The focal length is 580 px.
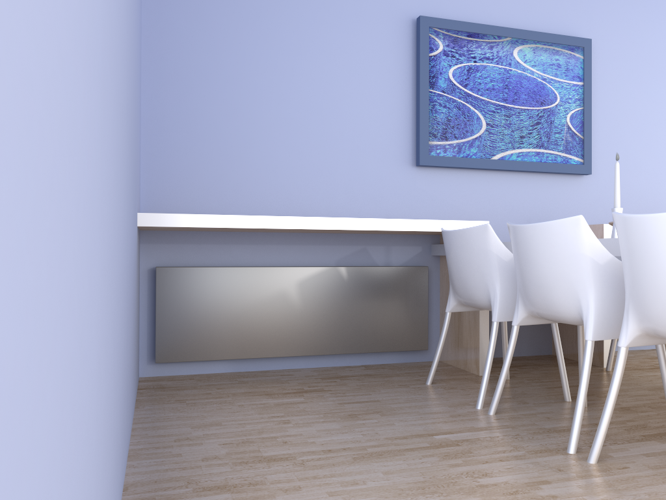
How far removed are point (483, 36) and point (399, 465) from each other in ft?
9.18

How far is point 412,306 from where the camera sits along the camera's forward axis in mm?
3432

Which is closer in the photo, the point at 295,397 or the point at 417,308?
the point at 295,397

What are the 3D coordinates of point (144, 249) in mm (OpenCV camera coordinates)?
(-1002, -5, 3070)

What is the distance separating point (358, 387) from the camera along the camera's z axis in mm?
2838

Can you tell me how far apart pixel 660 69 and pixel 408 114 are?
2.00 meters

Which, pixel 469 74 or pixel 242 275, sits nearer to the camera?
pixel 242 275

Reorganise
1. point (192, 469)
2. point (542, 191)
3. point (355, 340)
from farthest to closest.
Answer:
point (542, 191), point (355, 340), point (192, 469)

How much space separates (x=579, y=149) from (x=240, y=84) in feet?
7.32

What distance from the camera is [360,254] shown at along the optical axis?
3.43 m

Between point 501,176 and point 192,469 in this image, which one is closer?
point 192,469

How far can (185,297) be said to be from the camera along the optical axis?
10.0 feet

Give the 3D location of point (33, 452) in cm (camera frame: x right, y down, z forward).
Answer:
(-22, 15, 42)

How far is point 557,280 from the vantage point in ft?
6.78

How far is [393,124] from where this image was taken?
11.5ft

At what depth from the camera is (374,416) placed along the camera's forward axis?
2.34 meters

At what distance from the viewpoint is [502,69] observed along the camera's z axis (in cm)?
364

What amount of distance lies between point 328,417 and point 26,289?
6.66 ft

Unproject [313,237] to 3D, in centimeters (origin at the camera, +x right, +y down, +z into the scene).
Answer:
(-11, -7, 334)

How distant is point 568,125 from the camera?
378cm

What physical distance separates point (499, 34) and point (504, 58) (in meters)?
0.16

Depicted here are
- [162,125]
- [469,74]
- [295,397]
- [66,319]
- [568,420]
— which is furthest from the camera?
[469,74]

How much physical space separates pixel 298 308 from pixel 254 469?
1.52 metres
